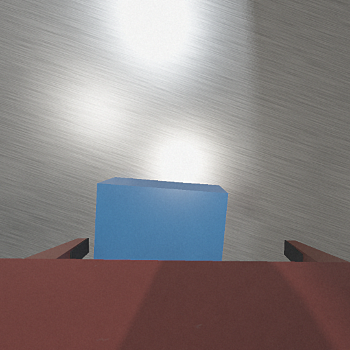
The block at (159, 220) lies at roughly 12.9 centimeters from the camera.
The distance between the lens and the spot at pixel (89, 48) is 15.6 centimeters.
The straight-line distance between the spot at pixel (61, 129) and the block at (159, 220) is 9.3 centimeters.
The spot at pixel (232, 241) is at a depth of 16.3 centimeters.
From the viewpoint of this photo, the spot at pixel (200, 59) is 15.3 centimeters away.
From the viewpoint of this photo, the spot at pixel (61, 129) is 16.1 centimeters away.
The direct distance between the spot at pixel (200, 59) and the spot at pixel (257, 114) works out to 5.2 centimeters.
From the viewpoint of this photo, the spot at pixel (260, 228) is 16.2 centimeters away.
